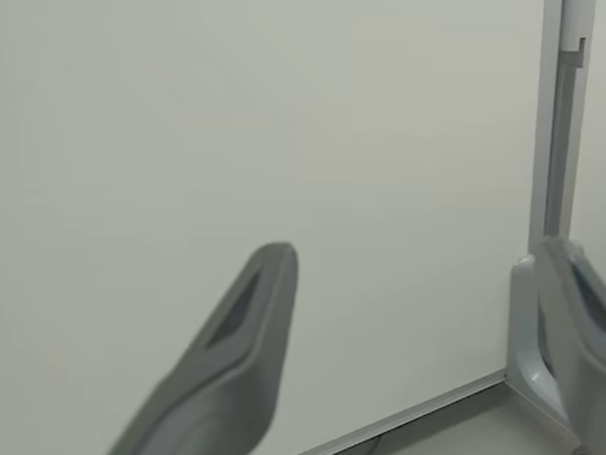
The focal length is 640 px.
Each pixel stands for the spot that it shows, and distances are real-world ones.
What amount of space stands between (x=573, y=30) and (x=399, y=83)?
0.23m

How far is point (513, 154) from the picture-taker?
2.292 ft

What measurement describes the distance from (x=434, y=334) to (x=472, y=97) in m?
0.28

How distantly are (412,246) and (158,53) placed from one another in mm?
323

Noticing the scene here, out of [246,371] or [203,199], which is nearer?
[246,371]

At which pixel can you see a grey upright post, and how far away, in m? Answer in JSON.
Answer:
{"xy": [573, 27], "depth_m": 0.672}

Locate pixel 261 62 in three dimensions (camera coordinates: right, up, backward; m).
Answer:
(-0.033, 0.143, -0.564)

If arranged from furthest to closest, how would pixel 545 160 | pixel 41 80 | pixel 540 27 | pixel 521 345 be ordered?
pixel 521 345 → pixel 545 160 → pixel 540 27 → pixel 41 80

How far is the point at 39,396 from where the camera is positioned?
60.0 centimetres

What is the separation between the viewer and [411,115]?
633 millimetres

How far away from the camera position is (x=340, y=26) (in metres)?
0.58

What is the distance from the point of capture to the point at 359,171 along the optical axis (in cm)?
63.5

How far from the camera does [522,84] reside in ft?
2.20

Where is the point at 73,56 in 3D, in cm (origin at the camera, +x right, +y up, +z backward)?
(-16.9, 12.9, -51.5)

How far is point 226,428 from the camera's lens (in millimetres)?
83

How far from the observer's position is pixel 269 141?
1.941ft

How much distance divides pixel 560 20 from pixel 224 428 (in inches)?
27.65

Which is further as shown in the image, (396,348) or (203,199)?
(396,348)
